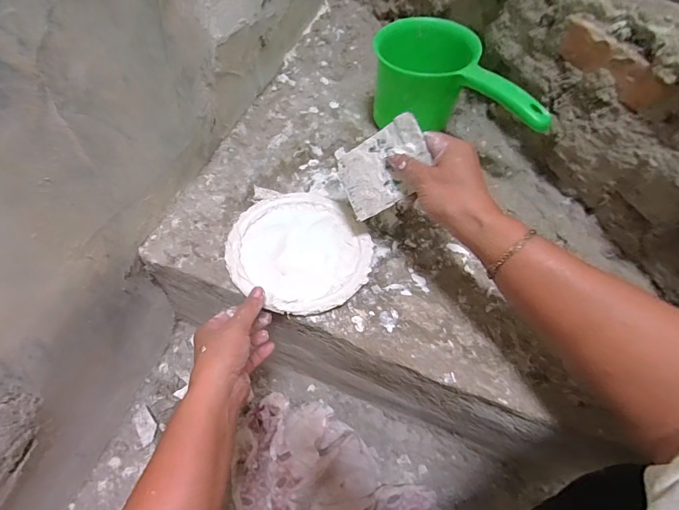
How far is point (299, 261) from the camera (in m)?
0.471
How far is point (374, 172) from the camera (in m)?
0.423
